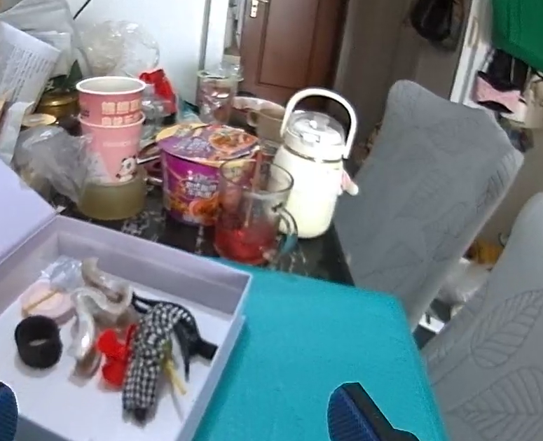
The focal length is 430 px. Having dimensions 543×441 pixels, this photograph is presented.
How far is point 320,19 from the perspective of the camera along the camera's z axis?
11.858ft

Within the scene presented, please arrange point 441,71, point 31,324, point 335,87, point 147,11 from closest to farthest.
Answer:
point 31,324, point 147,11, point 441,71, point 335,87

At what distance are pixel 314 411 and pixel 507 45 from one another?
5.652 ft

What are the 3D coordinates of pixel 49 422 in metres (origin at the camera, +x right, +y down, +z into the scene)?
(-0.165, 0.155, 0.271)

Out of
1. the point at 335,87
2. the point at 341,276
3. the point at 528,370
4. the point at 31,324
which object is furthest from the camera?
the point at 335,87

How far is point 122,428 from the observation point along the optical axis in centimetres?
28.8

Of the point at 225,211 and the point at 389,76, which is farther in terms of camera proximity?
the point at 389,76

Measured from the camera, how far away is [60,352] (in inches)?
12.71

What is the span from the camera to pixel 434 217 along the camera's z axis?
72.5cm

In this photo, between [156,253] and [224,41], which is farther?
[224,41]

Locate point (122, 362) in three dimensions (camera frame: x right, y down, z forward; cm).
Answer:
(-11.7, 11.4, 31.9)

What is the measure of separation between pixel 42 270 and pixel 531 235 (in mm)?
562

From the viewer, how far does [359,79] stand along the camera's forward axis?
341.7 cm

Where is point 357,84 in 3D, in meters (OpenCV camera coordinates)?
(0.748, -1.122, 3.428)

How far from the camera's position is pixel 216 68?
82.4cm

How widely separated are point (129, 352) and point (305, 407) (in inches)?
6.19

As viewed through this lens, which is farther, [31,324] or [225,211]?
[225,211]

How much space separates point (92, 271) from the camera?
1.250 feet

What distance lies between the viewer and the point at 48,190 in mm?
516

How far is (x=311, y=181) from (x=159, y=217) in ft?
0.691

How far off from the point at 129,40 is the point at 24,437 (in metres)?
0.682

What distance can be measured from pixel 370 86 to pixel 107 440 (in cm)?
331.4

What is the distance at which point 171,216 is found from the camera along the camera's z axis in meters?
0.579
